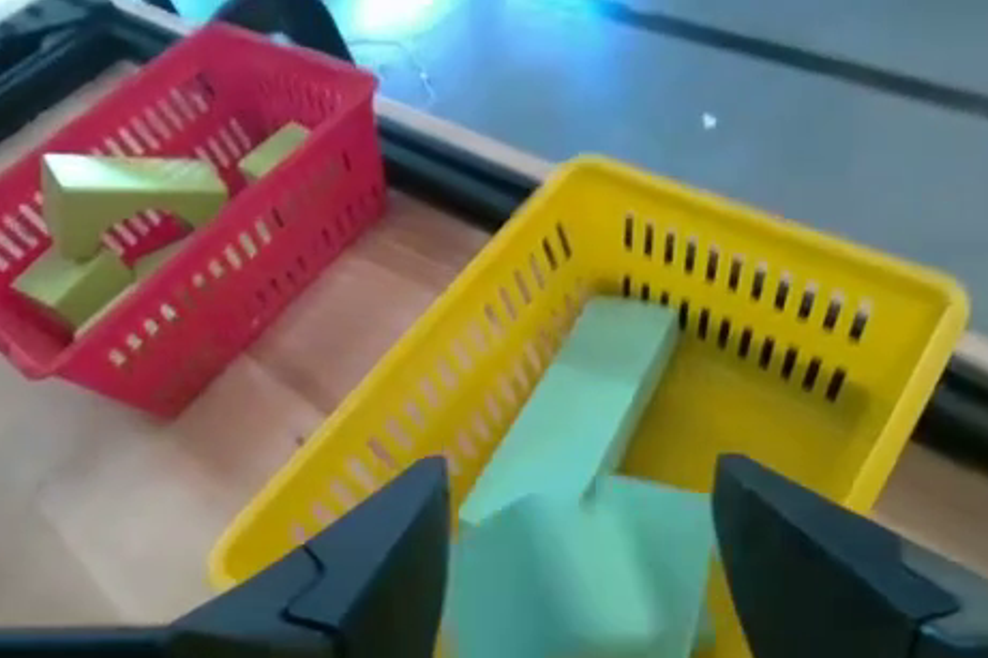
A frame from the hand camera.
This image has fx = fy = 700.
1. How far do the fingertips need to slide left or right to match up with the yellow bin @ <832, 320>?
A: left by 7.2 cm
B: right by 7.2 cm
B
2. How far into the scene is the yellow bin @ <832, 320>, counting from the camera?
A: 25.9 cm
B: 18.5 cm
B
